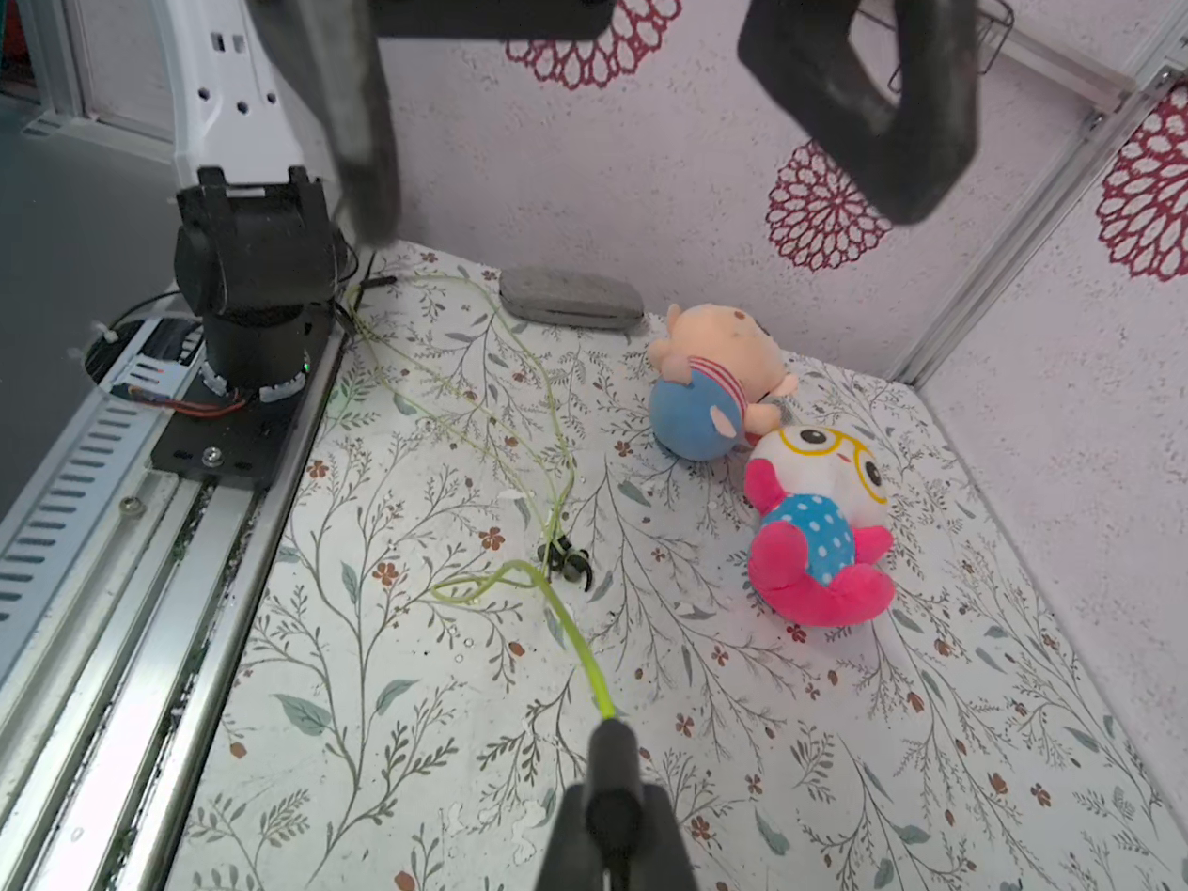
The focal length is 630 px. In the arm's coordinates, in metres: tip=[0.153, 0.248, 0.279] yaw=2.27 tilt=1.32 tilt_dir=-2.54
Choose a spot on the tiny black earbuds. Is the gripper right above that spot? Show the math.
Tiny black earbuds: pixel (565, 563)
Where the gripper would land: below the image
Offset right in the image: about 0.049 m
Offset up in the image: about 0.260 m
Image right, in the arm's axes = (cos(yaw), sin(yaw)) = (cos(2.27), sin(2.27)) = (-0.644, 0.765)
Image up, in the arm's axes = (-sin(yaw), cos(yaw)) = (-0.765, -0.644)
Move = offset right * image right + offset up * image up = 0.049 * (-0.644, 0.765) + 0.260 * (-0.765, -0.644) = (-0.230, -0.130) m
New position = tip + move = (0.153, 0.248) + (-0.230, -0.130) = (-0.077, 0.118) m
Distance to move = sqrt((-0.230)^2 + (-0.130)^2) = 0.264 m
Lined up (within 0.02 m)? 0.264 >= 0.02, so no
